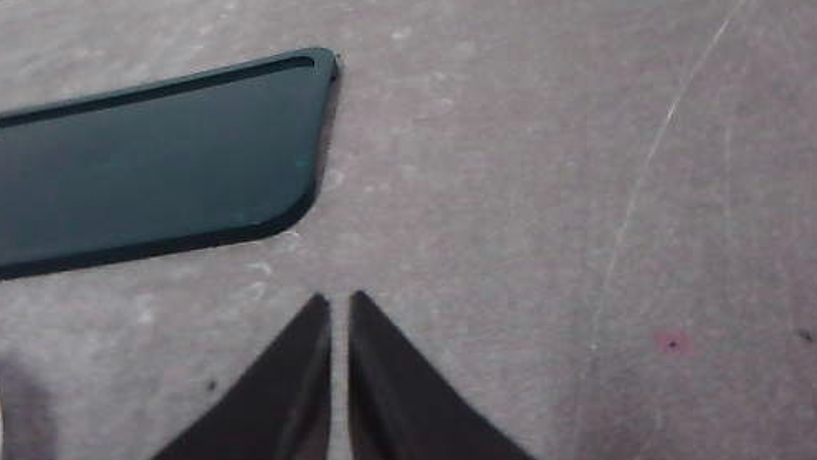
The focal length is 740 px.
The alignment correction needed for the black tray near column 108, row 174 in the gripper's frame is 0.127 m to the left and 0.098 m down.
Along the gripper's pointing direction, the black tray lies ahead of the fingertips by 0.277 m.
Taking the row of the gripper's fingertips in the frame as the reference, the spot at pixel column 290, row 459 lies below it.
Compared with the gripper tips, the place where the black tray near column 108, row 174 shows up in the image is higher.
